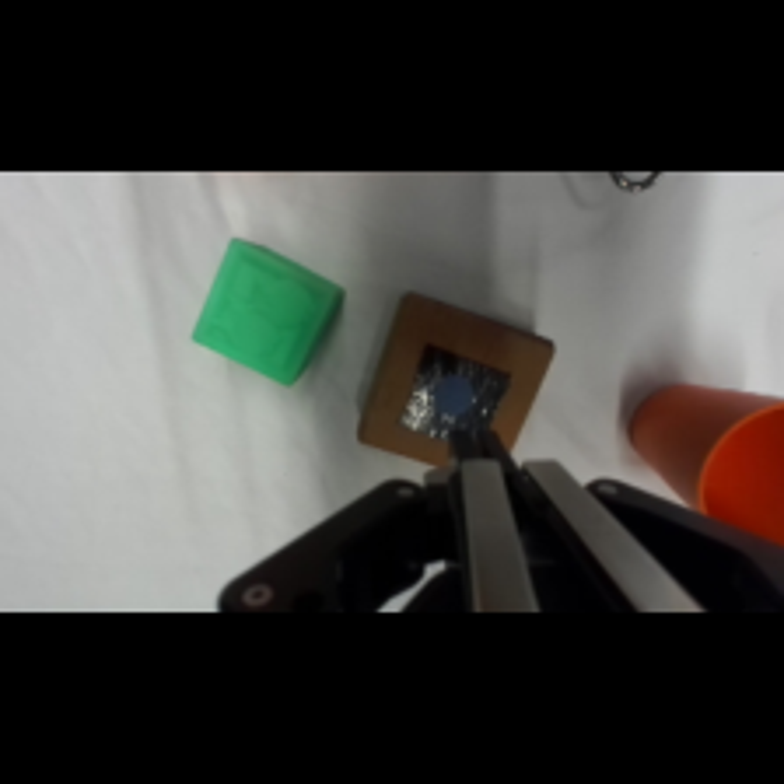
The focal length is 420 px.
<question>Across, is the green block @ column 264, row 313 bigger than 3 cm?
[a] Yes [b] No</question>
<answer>a</answer>
